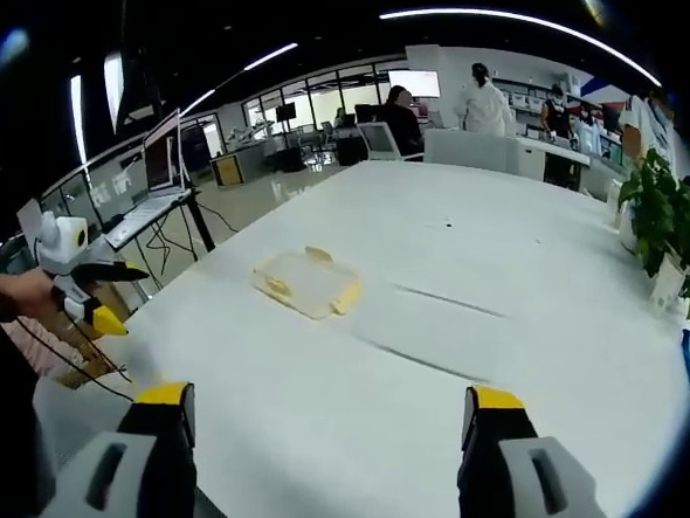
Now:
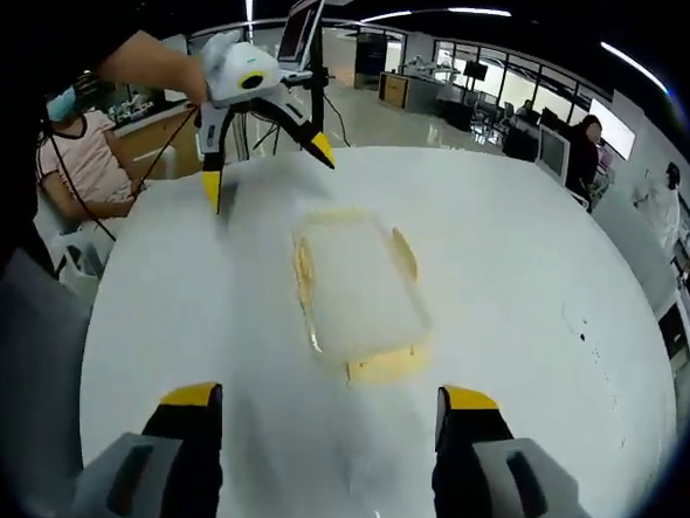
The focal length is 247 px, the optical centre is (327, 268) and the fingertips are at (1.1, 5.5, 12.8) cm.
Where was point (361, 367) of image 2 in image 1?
[340, 302]
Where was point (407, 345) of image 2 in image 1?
[351, 284]
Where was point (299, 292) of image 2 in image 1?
[283, 302]
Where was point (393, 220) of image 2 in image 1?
[300, 246]
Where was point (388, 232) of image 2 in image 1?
[301, 252]
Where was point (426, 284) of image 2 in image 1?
[340, 259]
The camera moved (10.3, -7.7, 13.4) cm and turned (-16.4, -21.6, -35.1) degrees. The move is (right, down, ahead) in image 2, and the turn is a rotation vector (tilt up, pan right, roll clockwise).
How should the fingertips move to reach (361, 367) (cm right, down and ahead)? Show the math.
Same point in image 1: (340, 302)
Lens distortion: small
Corrected for the turn = (340, 302) rotated by (16.4, 21.6, 35.1) degrees = (432, 266)
Shift in y = 266 − 367 = -101 px
Pixels from centre = 266 − 268 = -2 px
Depth = (focal length × move down − pixels from centre × move ahead) ÷ shift = (247 × (-7.7) − (-2) × 13.4) ÷ (-101) = (-1901.9 − (-26.8)) ÷ (-101) = -1875.1 ÷ (-101) = 18.6 cm
Right of the camera ≈ 2.8 cm
Down from the camera ≈ 7.9 cm
From the fingertips = (right, down, depth) − fingertips = (2.8, 7.9, 18.6) − (1.1, 5.5, 12.8) = (1.7, 2.4, 5.8) cm
Between the fingers? no
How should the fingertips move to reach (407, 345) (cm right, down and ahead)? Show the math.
Same point in image 1: (351, 284)
Lens distortion: small
Corrected for the turn = (351, 284) rotated by (16.4, 21.6, 35.1) degrees = (456, 257)
Shift in y = 257 − 345 = -88 px
Pixels from centre = 257 − 268 = -11 px
Depth = (focal length × move down − pixels from centre × move ahead) ÷ shift = (247 × (-7.7) − (-11) × 13.4) ÷ (-88) = (-1901.9 − (-147.4)) ÷ (-88) = -1754.5 ÷ (-88) = 19.9 cm
Right of the camera ≈ 7.0 cm
Down from the camera ≈ 6.7 cm
From the fingertips = (right, down, depth) − fingertips = (7.0, 6.7, 19.9) − (1.1, 5.5, 12.8) = (5.9, 1.2, 7.1) cm
Between the fingers? no
